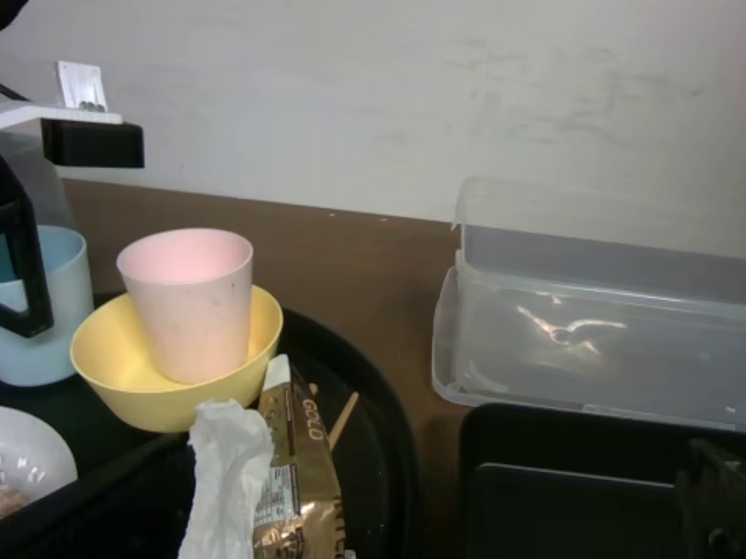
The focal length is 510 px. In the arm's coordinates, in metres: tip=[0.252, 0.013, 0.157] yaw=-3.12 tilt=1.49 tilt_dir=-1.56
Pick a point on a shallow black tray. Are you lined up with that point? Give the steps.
Shallow black tray: at (566, 472)
Spot straight below the gripper: below the picture
Gap right in the picture ~ 0.096 m
Gap up in the picture ~ 0.143 m
Picture right, in the arm's axes = (cos(yaw), sin(yaw)) = (cos(-3.12), sin(-3.12)) = (-1.000, -0.022)
Picture up, in the arm's axes = (-sin(yaw), cos(yaw)) = (0.022, -1.000)
Move = gap right * picture right + gap up * picture up = 0.096 * (-1.000, -0.022) + 0.143 * (0.022, -1.000) = (-0.093, -0.145) m
New position = tip + move = (0.252, 0.013) + (-0.093, -0.145) = (0.159, -0.132) m
Distance to move = sqrt((-0.093)**2 + (-0.145)**2) = 0.172 m
Lined up (within 0.02 m)? 0.172 >= 0.02, so no
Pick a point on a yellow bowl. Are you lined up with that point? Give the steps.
Yellow bowl: at (151, 401)
Spot straight below the gripper: below the picture
Gap right in the picture ~ -0.138 m
Gap up in the picture ~ 0.133 m
Picture right, in the arm's axes = (cos(yaw), sin(yaw)) = (cos(-3.12), sin(-3.12)) = (-1.000, -0.022)
Picture up, in the arm's axes = (-sin(yaw), cos(yaw)) = (0.022, -1.000)
Move = gap right * picture right + gap up * picture up = -0.138 * (-1.000, -0.022) + 0.133 * (0.022, -1.000) = (0.141, -0.130) m
New position = tip + move = (0.252, 0.013) + (0.141, -0.130) = (0.393, -0.117) m
Distance to move = sqrt(0.141**2 + (-0.130)**2) = 0.192 m
Lined up (within 0.02 m)? 0.192 >= 0.02, so no
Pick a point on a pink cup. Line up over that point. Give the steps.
Pink cup: at (185, 264)
Spot straight below the gripper: below the picture
Gap right in the picture ~ -0.156 m
Gap up in the picture ~ 0.227 m
Picture right, in the arm's axes = (cos(yaw), sin(yaw)) = (cos(-3.12), sin(-3.12)) = (-1.000, -0.022)
Picture up, in the arm's axes = (-sin(yaw), cos(yaw)) = (0.022, -1.000)
Move = gap right * picture right + gap up * picture up = -0.156 * (-1.000, -0.022) + 0.227 * (0.022, -1.000) = (0.161, -0.224) m
New position = tip + move = (0.252, 0.013) + (0.161, -0.224) = (0.413, -0.211) m
Distance to move = sqrt(0.161**2 + (-0.224)**2) = 0.276 m
Lined up to begin with (within 0.02 m)? 0.276 >= 0.02, so no
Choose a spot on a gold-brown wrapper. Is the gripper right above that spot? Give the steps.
Gold-brown wrapper: at (300, 506)
Spot straight below the gripper: below the picture
Gap right in the picture ~ -0.048 m
Gap up in the picture ~ 0.080 m
Picture right, in the arm's axes = (cos(yaw), sin(yaw)) = (cos(-3.12), sin(-3.12)) = (-1.000, -0.022)
Picture up, in the arm's axes = (-sin(yaw), cos(yaw)) = (0.022, -1.000)
Move = gap right * picture right + gap up * picture up = -0.048 * (-1.000, -0.022) + 0.080 * (0.022, -1.000) = (0.050, -0.079) m
New position = tip + move = (0.252, 0.013) + (0.050, -0.079) = (0.302, -0.066) m
Distance to move = sqrt(0.050**2 + (-0.079)**2) = 0.093 m
Lined up (within 0.02 m)? 0.093 >= 0.02, so no
